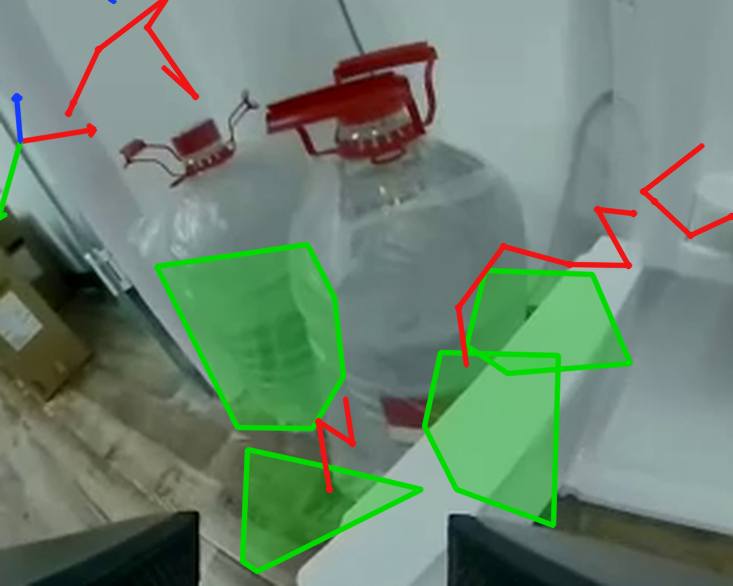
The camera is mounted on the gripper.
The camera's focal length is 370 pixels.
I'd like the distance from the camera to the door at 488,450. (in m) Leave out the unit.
0.163
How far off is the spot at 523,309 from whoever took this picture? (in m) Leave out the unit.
0.371
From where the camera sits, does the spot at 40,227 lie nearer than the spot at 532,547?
No.
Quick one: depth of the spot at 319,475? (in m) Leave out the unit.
0.578
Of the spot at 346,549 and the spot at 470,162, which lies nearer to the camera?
spot at 346,549
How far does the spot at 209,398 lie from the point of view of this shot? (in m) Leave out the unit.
0.777
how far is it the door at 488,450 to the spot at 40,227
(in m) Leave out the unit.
2.015
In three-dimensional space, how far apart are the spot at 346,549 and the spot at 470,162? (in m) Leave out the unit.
0.294
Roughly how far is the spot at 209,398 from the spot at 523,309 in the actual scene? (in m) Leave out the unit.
0.690
